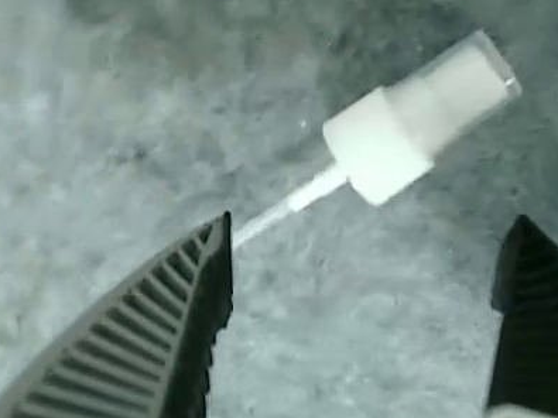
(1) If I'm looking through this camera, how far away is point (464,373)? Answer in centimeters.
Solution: Looks like 18.3 cm.
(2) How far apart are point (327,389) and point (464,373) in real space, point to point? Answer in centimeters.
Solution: 4.0 cm or so.
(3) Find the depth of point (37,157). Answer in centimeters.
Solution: I'd estimate 17.4 cm.
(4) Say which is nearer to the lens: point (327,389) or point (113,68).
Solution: point (113,68)
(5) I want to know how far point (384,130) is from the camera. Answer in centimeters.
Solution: I'd estimate 13.6 cm.
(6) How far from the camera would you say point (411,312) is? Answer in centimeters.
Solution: About 17.7 cm.
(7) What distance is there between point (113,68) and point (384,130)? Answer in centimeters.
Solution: Best guess: 7.1 cm.
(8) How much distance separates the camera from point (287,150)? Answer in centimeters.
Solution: I'd say 16.1 cm.
